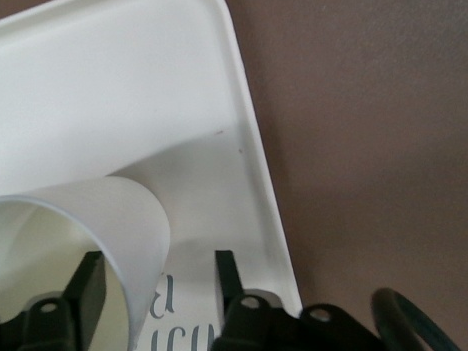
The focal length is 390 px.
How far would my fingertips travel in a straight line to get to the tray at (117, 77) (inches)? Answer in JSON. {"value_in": 3.8}
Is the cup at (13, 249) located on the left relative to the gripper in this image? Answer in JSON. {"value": true}
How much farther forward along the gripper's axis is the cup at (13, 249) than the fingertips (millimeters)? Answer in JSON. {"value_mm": 13}
